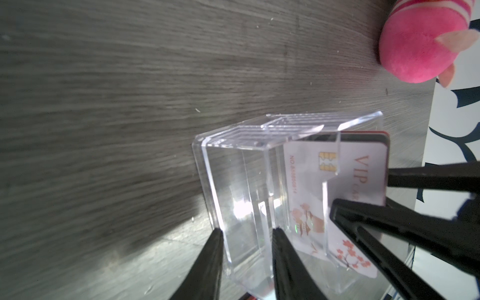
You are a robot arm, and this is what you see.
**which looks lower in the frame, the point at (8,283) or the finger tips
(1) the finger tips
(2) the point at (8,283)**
(2) the point at (8,283)

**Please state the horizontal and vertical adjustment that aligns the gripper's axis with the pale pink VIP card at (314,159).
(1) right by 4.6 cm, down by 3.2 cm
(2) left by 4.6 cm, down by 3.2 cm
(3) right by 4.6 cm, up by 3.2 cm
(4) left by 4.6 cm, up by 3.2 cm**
(3) right by 4.6 cm, up by 3.2 cm

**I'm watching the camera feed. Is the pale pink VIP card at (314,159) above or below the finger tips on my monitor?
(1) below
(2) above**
(2) above

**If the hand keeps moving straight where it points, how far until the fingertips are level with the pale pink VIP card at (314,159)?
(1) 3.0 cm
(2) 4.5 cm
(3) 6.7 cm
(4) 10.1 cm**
(1) 3.0 cm

